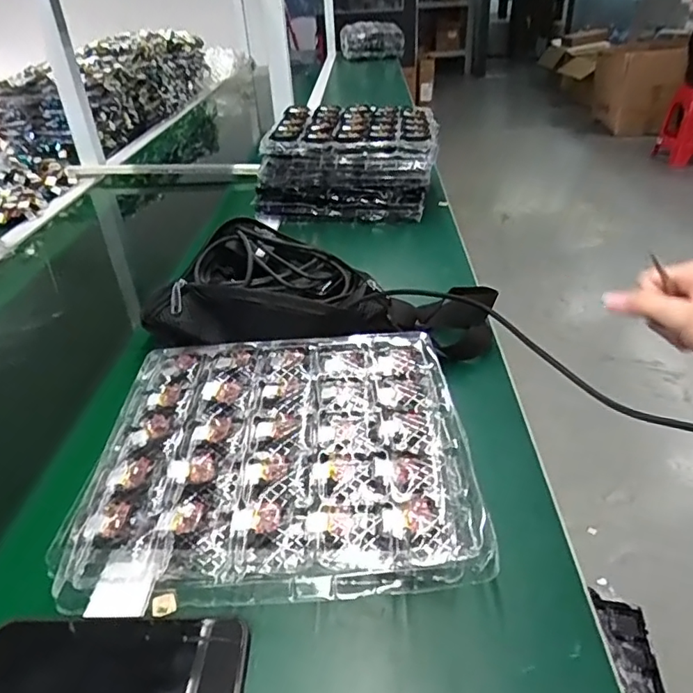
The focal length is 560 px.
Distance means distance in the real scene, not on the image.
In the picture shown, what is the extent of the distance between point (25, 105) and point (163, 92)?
48.8cm

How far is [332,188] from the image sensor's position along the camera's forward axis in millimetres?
926

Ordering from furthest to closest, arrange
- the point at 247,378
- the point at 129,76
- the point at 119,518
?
the point at 129,76
the point at 247,378
the point at 119,518

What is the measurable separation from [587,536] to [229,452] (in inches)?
41.82

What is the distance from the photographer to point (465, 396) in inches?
22.66

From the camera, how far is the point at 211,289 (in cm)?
58.7

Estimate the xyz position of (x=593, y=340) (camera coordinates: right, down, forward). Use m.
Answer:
(0.761, -0.018, 1.715)

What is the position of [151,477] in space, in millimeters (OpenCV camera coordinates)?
(-152, 102, 434)

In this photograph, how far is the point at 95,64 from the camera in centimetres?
147.0

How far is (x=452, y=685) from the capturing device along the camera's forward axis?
13.12 inches

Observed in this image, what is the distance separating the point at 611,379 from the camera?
1.708 m

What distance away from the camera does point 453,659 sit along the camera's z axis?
34.6cm

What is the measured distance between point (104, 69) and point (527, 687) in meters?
1.627

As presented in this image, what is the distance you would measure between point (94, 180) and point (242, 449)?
1.029m

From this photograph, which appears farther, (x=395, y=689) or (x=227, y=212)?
(x=227, y=212)

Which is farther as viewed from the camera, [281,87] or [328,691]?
[281,87]

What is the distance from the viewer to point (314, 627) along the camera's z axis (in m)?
0.359

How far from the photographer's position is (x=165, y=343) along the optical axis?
625mm

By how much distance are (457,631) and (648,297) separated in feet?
1.011

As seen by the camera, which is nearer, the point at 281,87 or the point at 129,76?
the point at 281,87

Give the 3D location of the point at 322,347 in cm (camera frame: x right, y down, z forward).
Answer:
(-2.4, 0.1, 55.6)

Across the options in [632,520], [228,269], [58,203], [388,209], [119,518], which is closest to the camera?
[119,518]

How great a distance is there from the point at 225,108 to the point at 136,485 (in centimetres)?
222.1
